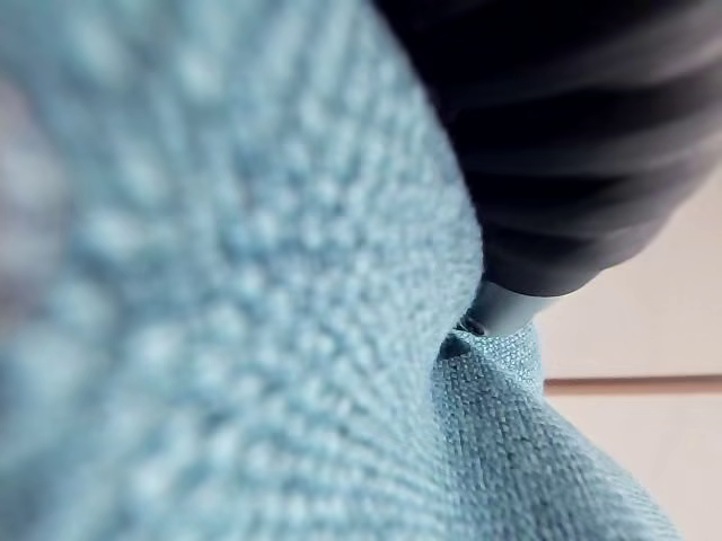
The camera is separated from the point at x=121, y=519 by 1.6 inches.
The camera is separated from the point at x=135, y=201 by 1.7 inches.
The camera is separated from the point at x=626, y=477 by 3.4 inches.
The camera is separated from the point at x=349, y=524 by 2.1 inches.
